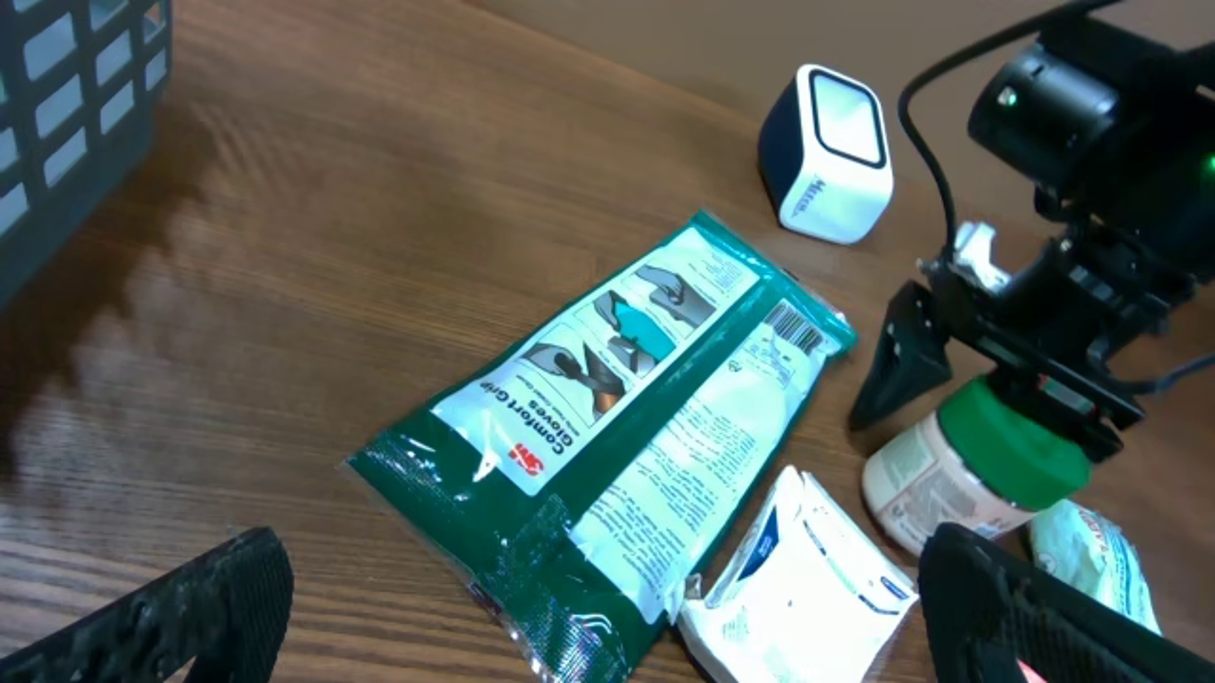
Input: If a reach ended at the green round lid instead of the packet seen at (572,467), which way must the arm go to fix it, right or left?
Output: Left.
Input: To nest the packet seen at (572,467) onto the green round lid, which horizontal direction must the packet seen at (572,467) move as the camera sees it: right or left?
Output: Right.
